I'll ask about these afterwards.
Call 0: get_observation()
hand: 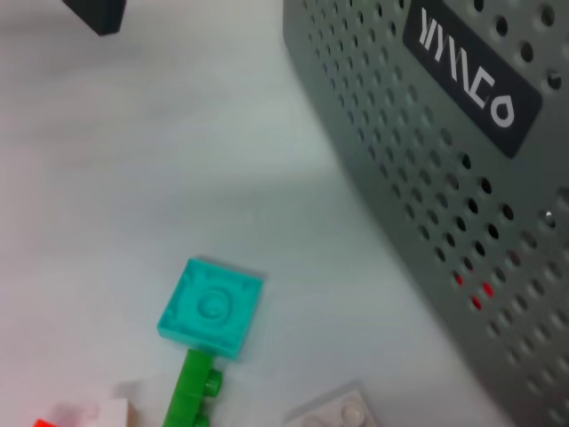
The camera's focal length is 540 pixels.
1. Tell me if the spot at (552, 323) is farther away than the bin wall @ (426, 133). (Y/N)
N
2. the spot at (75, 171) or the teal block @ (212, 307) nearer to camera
The teal block @ (212, 307), it seems.
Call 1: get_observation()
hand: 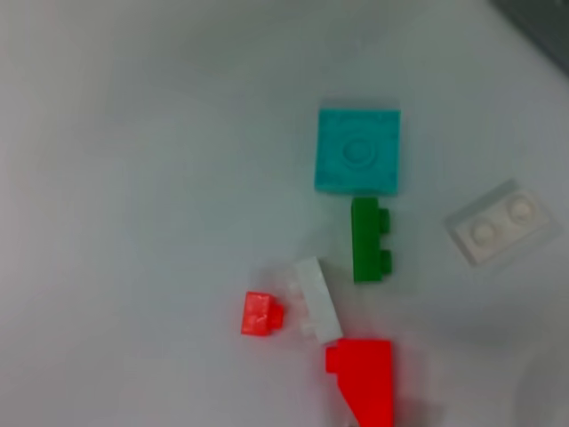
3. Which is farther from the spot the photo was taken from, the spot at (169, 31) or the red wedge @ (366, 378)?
The spot at (169, 31) is farther.
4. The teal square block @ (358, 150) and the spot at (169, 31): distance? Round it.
Approximately 10 centimetres.
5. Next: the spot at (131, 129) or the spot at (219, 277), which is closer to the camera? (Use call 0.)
Going with the spot at (219, 277).
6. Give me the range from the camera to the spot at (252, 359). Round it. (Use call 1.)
Estimated at 21 centimetres.
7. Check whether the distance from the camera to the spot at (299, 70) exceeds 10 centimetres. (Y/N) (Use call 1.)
Y
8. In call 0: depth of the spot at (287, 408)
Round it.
It's roughly 20 centimetres from the lens.
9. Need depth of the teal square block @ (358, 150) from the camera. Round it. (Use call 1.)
Depth: 21 centimetres.
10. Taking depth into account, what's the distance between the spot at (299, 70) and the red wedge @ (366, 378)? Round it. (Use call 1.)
Roughly 13 centimetres in a straight line.
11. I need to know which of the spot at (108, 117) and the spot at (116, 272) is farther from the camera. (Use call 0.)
Farther: the spot at (108, 117)
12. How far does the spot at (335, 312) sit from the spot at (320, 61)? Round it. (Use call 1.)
Best guess: 11 centimetres.
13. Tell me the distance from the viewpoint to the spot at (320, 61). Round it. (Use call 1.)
Estimated at 23 centimetres.
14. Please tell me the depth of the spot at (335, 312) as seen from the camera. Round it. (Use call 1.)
Depth: 21 centimetres.
